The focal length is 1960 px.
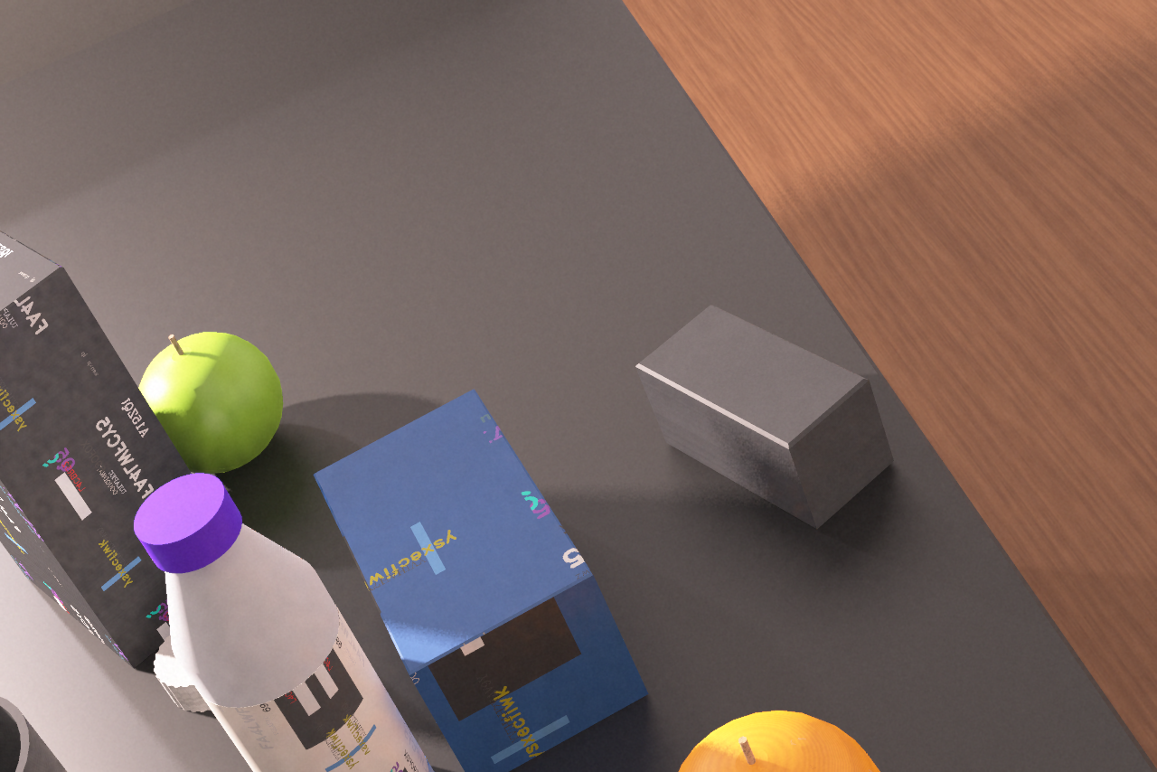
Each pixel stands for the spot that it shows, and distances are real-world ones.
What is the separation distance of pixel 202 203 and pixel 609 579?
16.59 inches

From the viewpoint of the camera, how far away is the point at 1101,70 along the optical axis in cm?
208.6

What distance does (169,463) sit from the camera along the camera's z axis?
77.5 cm

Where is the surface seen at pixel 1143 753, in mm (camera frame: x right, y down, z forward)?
(177, 115, 613)

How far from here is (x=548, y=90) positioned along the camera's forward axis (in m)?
1.035

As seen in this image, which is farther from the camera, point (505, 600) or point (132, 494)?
point (132, 494)

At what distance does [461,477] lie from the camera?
0.716 m

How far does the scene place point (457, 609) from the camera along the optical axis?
664 millimetres

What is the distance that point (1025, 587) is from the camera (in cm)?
67.7

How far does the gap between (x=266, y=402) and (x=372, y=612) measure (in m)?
0.125

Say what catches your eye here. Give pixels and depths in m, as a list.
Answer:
- box (480, 588): 0.669 m

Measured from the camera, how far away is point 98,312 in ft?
3.327

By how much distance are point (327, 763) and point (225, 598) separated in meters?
0.073

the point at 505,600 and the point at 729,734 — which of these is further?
the point at 505,600

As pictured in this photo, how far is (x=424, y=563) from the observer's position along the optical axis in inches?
27.05

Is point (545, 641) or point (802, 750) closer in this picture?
point (802, 750)

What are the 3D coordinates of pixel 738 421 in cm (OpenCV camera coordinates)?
(5.9, 1.3, 72.3)

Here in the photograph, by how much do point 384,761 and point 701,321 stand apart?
22.3 cm
